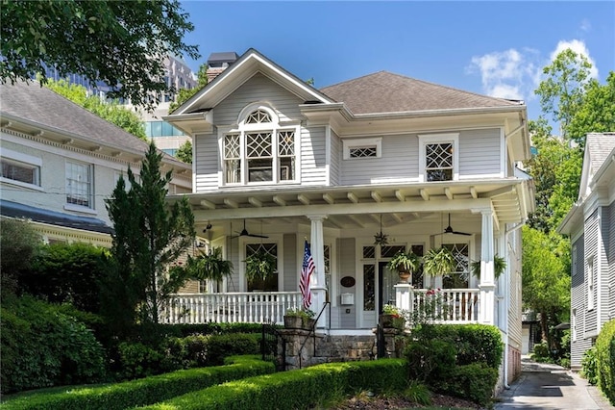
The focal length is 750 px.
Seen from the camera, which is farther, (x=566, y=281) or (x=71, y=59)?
(x=566, y=281)

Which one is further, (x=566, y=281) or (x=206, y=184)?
(x=566, y=281)

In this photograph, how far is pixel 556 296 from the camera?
3900 cm

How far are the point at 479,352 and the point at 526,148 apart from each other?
334 inches

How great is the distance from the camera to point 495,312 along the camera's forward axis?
1814 centimetres

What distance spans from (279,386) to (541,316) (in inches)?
1464

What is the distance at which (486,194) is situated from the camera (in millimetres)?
17016

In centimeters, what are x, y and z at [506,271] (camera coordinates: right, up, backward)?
(558, -187, -2098)

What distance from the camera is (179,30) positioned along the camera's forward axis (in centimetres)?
1527

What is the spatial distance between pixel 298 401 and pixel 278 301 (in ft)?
23.0

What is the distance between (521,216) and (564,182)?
14.8 meters

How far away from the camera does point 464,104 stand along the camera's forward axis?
19.1 meters

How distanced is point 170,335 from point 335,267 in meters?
6.75

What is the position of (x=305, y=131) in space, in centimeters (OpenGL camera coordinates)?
(-6, 189, -1927)

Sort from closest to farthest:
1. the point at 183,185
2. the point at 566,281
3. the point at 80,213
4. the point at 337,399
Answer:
1. the point at 337,399
2. the point at 80,213
3. the point at 183,185
4. the point at 566,281

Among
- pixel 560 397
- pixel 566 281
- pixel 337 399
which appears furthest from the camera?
pixel 566 281

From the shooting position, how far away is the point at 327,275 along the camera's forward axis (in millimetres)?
20250

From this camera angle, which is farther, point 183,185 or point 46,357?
point 183,185

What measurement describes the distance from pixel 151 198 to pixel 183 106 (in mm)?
6065

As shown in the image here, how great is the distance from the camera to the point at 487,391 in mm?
14867

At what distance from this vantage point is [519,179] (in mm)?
16297

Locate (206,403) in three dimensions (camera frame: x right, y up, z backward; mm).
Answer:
(-1109, -2171, -8203)

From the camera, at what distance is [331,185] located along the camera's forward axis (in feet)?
62.2
